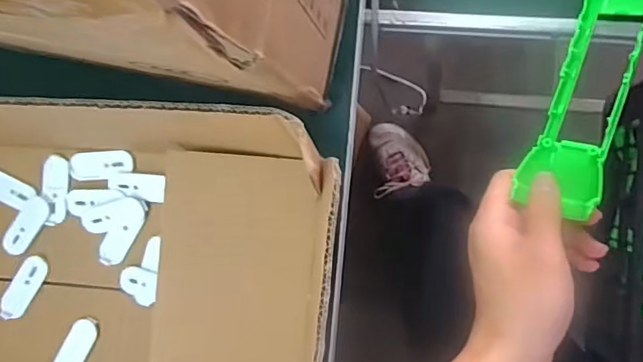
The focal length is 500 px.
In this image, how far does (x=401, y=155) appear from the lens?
102.3 cm

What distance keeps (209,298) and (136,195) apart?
9.1 cm

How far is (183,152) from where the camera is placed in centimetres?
32.9

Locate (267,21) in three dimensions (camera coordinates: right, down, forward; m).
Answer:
(-0.021, -0.062, 0.196)

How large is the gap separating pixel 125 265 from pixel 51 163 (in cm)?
9.2

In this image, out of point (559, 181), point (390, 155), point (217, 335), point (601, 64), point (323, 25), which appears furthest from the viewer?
point (390, 155)

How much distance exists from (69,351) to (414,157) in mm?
774

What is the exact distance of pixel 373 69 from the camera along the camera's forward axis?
1.079 meters

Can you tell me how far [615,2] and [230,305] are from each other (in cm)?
33.2

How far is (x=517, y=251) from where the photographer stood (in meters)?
0.290

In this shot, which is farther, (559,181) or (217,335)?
(217,335)

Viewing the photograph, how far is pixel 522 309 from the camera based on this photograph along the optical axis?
283 millimetres

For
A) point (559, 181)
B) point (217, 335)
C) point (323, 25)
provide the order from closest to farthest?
point (323, 25) < point (559, 181) < point (217, 335)

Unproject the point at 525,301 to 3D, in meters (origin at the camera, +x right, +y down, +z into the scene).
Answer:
(0.117, 0.069, 0.283)

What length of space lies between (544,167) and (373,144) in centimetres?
75.0

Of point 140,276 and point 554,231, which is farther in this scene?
point 140,276

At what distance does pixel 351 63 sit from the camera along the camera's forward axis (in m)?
0.343

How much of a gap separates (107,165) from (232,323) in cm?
14.4

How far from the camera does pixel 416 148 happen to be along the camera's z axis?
3.428 ft

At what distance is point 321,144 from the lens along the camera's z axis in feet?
1.133

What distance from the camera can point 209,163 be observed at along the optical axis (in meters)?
0.337

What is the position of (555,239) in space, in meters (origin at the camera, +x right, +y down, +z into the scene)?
(0.139, 0.035, 0.290)

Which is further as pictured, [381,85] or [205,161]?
[381,85]
